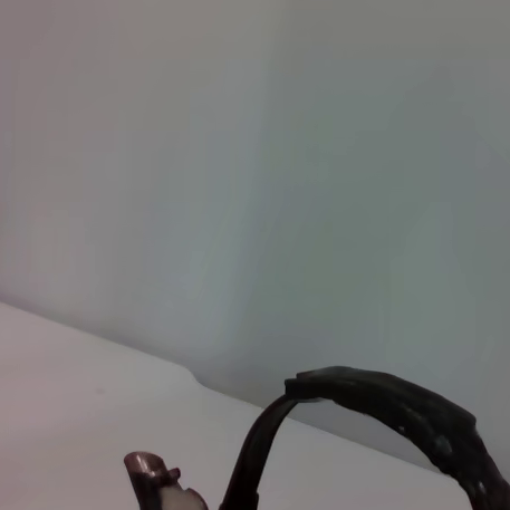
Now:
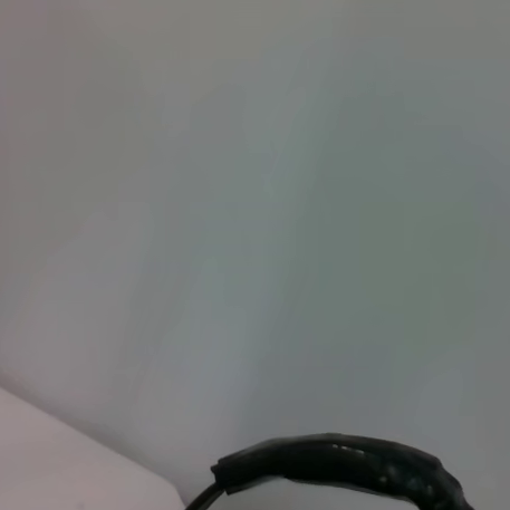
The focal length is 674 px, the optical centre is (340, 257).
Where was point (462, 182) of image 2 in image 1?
[422, 35]
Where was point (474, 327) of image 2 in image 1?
[447, 176]
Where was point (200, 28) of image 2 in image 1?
out of view
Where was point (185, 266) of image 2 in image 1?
[167, 162]
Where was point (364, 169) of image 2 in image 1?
[326, 37]
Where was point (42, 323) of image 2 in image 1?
[39, 239]
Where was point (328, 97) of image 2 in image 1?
out of view
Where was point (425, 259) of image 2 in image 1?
[395, 118]
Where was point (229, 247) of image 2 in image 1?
[206, 137]
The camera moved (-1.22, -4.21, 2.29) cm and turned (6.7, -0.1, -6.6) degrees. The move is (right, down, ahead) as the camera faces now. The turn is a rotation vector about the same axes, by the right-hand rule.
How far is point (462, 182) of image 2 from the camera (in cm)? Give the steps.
Same point in image 1: (422, 35)
Lens distortion: small
Corrected for the turn = (422, 35) rotated by (-6.7, 0.1, 6.6) degrees = (441, 130)
Parallax in y = 130 - 182 = -52 px
Pixels from centre = 130 - 257 = -127 px
Depth = (focal length · move down - pixels from centre · move ahead) / parallax = (674 · (-4.21) - (-127) · 2.29) / (-52) = (-2837.54 - (-290.83)) / (-52) = -2546.71 / (-52) = 49.0 cm
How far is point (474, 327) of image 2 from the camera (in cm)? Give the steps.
Same point in image 1: (447, 176)
Lens distortion: small
Corrected for the turn = (447, 176) rotated by (-6.7, 0.1, 6.6) degrees = (452, 268)
Parallax in y = 268 - 327 = -59 px
Pixels from centre = 268 - 257 = 11 px
Depth = (focal length · move down - pixels from centre · move ahead) / parallax = (674 · (-4.21) - 11 · 2.29) / (-59) = (-2837.54 - 25.19) / (-59) = -2862.73 / (-59) = 48.5 cm
